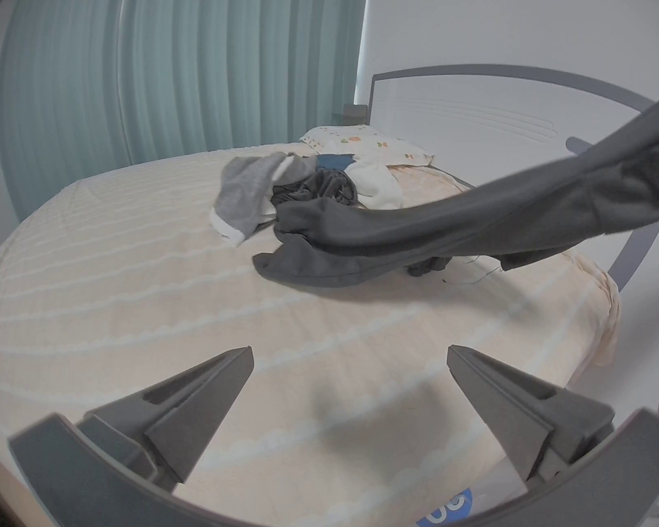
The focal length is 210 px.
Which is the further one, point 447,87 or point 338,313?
point 447,87

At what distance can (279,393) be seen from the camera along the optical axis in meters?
0.186

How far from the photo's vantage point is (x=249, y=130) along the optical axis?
1307 millimetres

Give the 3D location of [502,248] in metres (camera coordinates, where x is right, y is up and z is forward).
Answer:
(0.156, 0.011, 0.156)

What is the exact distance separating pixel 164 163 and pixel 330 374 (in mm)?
1268

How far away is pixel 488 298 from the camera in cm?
27.1

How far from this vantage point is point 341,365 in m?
0.209

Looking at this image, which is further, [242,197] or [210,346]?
[242,197]

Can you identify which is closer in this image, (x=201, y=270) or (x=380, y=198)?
(x=201, y=270)

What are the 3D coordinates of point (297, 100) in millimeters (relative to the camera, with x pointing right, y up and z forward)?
(-259, 1176, 1285)

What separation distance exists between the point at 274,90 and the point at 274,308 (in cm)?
157.8

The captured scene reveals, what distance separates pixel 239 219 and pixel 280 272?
0.157 m

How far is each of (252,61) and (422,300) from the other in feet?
5.520

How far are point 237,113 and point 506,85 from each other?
5.024 feet

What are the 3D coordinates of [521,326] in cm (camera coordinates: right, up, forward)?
(26.9, -9.6, 22.5)

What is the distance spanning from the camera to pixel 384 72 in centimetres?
92.2

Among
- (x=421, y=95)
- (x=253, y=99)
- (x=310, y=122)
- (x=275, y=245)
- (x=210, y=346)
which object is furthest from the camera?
(x=310, y=122)

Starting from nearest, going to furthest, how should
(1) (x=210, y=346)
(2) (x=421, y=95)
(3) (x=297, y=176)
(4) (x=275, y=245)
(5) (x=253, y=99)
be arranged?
(1) (x=210, y=346) < (4) (x=275, y=245) < (3) (x=297, y=176) < (2) (x=421, y=95) < (5) (x=253, y=99)

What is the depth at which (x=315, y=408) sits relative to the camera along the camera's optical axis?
0.577 ft

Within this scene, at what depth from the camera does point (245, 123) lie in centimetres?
126.8

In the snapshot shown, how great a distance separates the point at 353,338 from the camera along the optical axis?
0.234m

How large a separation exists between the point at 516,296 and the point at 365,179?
384mm

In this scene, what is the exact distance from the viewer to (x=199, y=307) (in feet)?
0.846
